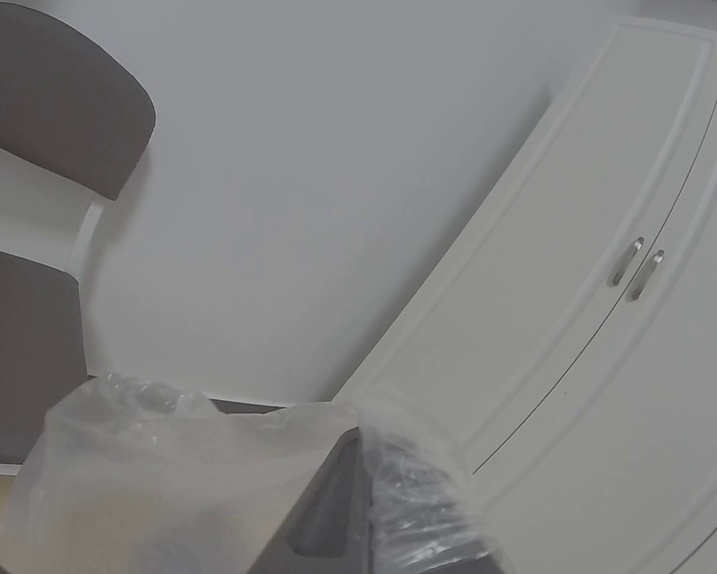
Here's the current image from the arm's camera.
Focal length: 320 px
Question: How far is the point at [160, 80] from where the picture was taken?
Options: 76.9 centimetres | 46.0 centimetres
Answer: 46.0 centimetres

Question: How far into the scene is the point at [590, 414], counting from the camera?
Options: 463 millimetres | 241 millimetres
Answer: 463 millimetres

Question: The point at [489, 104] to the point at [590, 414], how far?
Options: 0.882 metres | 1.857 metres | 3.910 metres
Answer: 0.882 metres

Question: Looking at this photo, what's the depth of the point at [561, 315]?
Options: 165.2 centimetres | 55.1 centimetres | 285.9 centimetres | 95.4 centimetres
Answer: 55.1 centimetres

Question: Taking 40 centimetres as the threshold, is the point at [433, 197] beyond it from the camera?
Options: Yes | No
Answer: Yes

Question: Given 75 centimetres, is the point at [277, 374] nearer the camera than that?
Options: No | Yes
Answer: No

